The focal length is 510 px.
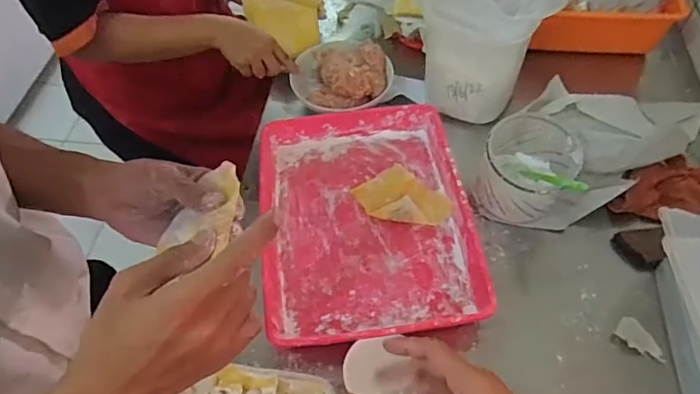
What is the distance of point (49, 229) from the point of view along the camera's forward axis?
1.981 feet

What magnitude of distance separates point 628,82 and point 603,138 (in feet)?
0.933

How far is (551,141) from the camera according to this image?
2.359 feet

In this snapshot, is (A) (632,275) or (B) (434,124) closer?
(A) (632,275)

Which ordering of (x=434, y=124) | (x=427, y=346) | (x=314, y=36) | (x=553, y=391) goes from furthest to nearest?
(x=314, y=36), (x=434, y=124), (x=553, y=391), (x=427, y=346)

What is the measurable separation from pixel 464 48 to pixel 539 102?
0.151 m

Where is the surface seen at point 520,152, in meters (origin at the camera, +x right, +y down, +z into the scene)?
(0.255, -0.066, 0.767)

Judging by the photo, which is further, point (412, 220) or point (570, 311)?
point (412, 220)

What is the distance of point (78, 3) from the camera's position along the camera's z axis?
742 millimetres

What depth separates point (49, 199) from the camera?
1.656ft

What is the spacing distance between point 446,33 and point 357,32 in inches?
12.06

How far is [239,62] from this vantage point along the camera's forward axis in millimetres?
801

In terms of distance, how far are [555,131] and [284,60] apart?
1.397 feet

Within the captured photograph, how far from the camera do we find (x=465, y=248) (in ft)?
2.249

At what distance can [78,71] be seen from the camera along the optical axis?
880mm

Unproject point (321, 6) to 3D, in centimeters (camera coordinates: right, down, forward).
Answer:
(-5.1, -34.3, 91.9)

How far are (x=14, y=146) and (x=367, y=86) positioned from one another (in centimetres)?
49.0

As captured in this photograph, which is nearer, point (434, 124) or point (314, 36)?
point (434, 124)

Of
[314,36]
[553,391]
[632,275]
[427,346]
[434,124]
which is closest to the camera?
[427,346]

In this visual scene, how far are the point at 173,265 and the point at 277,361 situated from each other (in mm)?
313

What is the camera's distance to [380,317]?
649 millimetres

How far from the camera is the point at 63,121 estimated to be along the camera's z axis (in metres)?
1.889

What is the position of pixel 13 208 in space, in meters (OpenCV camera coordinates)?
(-0.321, 0.011, 0.487)
